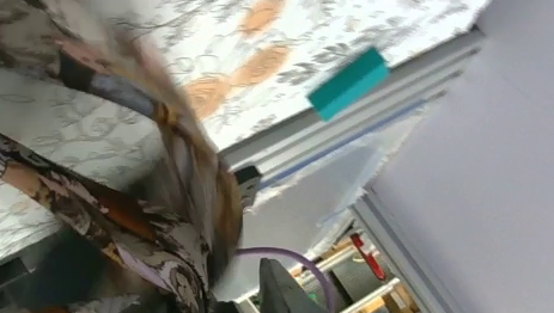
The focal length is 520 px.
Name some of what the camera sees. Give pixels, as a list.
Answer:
- tie [74, 202]

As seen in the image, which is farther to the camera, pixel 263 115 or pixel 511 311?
pixel 511 311

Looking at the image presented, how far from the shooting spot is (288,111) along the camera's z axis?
33.2cm

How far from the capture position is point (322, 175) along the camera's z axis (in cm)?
48.9

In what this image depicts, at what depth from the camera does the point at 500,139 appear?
0.464 meters

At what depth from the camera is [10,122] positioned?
186 mm

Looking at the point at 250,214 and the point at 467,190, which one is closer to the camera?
the point at 250,214

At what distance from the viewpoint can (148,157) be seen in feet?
0.891

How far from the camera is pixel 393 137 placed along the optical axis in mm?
522

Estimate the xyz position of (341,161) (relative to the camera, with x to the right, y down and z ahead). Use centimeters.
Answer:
(5.8, 0.6, 49.0)

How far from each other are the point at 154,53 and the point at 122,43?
0.024 m

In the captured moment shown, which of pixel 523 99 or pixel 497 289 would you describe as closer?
pixel 523 99

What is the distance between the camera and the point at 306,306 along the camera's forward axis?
4.08 inches

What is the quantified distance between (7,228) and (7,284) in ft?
0.223

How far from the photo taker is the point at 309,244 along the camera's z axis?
0.769 meters

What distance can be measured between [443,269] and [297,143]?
32.8cm

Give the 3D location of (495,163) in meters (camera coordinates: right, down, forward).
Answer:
(0.193, 0.007, 0.481)

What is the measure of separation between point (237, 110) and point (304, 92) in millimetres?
52
